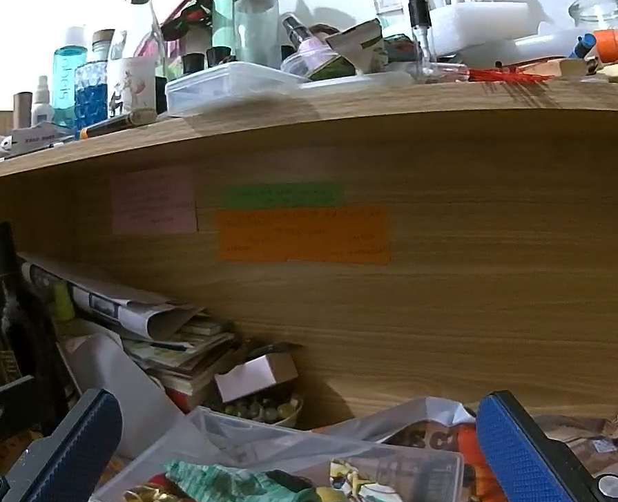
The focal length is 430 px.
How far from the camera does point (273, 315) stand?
512 mm

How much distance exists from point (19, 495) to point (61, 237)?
59.9 centimetres

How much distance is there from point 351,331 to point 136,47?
14.63 inches

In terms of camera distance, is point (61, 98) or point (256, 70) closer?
point (256, 70)

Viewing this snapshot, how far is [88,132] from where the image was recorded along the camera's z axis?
0.957ft

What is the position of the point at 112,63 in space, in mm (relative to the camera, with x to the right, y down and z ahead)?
(-162, -159, 304)

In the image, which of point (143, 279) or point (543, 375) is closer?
point (543, 375)

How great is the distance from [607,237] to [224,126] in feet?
1.249

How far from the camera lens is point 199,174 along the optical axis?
50.8cm

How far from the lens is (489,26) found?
22.9 cm

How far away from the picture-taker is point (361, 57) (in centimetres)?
20.8

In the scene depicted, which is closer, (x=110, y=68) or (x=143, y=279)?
(x=110, y=68)

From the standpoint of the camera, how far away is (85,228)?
23.15 inches

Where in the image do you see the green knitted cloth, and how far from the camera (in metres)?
(248,493), 0.266 metres

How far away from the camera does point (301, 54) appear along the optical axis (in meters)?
0.260

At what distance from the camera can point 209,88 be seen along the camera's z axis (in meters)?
0.225

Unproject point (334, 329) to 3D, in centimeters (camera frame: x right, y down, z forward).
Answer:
(3.0, 9.0, 48.8)

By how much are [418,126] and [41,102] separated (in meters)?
0.404
